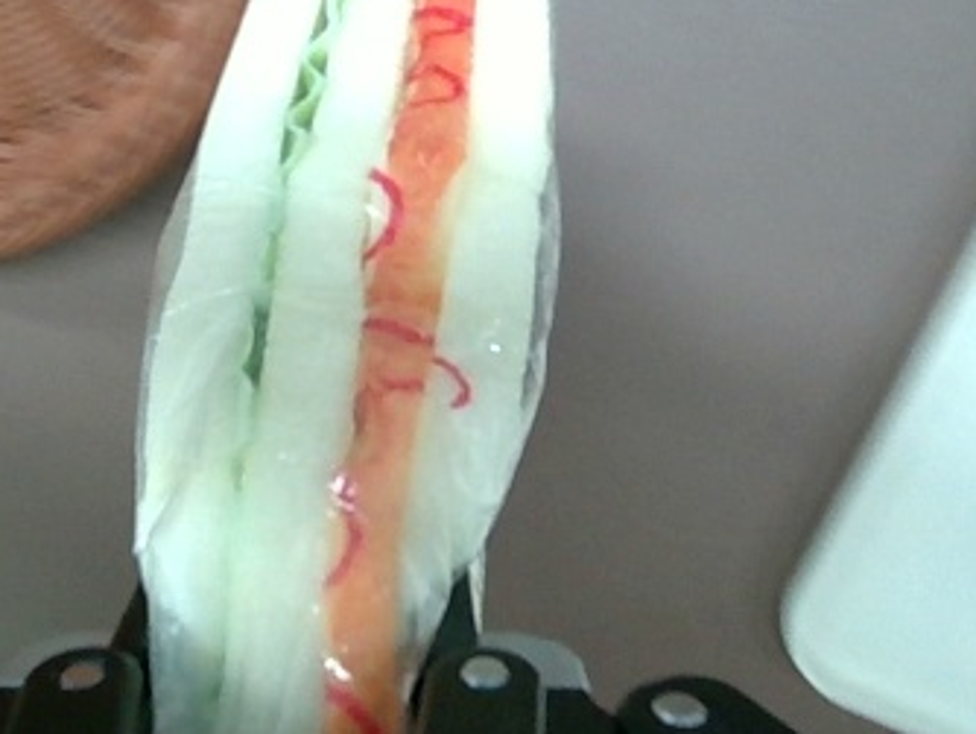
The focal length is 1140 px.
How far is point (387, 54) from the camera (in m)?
0.174
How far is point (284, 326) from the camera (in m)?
0.147
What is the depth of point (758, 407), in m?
0.425
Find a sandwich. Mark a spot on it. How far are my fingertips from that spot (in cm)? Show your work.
Where the fingertips would meet: at (318, 580), depth ≈ 16.3 cm
Sandwich: at (352, 375), depth ≈ 14.2 cm
Ahead = object depth − fingertip depth = 14.2 − 16.3 = -2.1 cm
Right of the fingertips ≈ 0.6 cm
Down from the fingertips ≈ -3.3 cm
Distance = √(ahead² + right² + down²) = √((-2.1)² + 0.6² + (-3.3)²) = 4.0 cm
